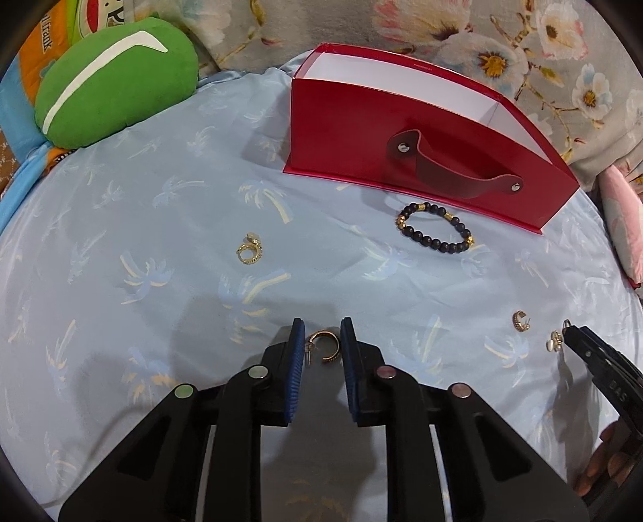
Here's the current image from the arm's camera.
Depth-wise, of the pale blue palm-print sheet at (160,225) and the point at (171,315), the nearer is the point at (171,315).
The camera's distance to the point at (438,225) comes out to 0.197 m.
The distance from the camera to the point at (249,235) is 0.164 m.
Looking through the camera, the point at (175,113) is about 0.277 m away.
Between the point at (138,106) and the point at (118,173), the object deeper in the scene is the point at (138,106).
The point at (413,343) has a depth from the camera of 0.132 m.
